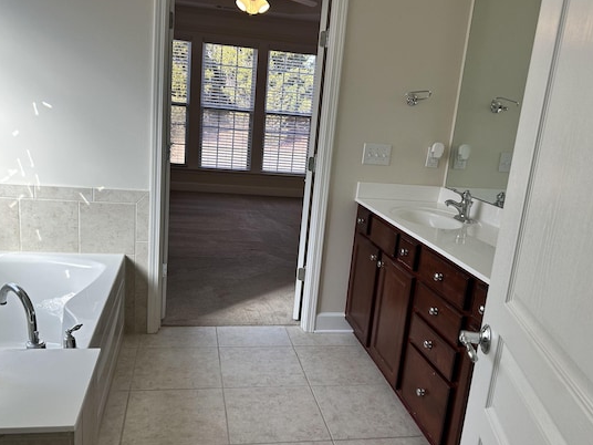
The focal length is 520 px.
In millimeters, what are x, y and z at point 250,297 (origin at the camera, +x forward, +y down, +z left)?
(3778, 543, 334)

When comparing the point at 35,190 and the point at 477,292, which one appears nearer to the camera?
the point at 477,292

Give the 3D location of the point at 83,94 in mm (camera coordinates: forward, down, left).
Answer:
(2717, -664, 1109)

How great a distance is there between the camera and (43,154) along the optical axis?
8.98ft

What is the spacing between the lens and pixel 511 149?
259cm

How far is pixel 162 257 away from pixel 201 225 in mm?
2921

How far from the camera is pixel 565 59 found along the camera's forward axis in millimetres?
950

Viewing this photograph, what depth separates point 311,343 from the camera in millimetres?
3124

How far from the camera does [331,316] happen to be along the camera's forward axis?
10.8 ft

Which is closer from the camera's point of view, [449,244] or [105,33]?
[449,244]

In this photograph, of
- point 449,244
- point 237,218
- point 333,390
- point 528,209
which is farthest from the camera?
point 237,218

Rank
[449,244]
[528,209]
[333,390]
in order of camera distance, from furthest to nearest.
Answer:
[333,390], [449,244], [528,209]

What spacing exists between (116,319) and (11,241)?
2.41 ft

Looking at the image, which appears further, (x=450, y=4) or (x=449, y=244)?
(x=450, y=4)

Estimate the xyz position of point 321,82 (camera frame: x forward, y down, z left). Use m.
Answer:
(2.99, -0.79, -0.14)

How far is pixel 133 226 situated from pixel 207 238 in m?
2.45

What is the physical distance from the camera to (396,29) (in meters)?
2.97

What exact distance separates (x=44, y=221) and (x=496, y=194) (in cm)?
238

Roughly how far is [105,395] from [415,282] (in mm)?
1448

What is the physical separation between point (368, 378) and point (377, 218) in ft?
2.80

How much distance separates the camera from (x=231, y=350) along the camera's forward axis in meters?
2.95

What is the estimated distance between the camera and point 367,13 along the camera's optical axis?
115 inches

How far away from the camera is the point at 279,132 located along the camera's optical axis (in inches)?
317
